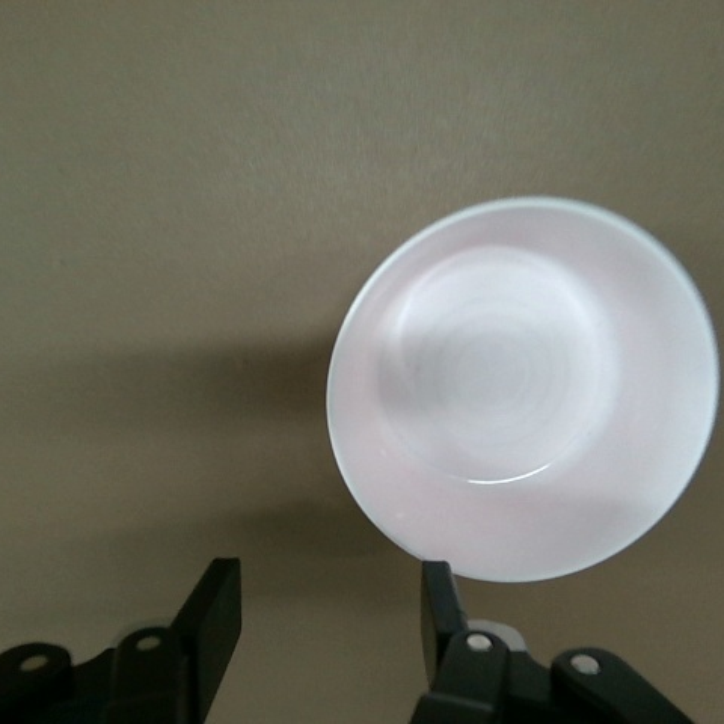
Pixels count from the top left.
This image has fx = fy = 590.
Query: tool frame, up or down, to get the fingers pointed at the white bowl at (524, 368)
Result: up
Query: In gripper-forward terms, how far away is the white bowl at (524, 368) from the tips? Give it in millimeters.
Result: 53
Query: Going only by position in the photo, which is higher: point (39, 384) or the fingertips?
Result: point (39, 384)
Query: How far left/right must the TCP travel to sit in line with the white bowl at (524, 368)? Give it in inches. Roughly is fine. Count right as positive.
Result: +3
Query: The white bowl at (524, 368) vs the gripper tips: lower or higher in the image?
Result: higher
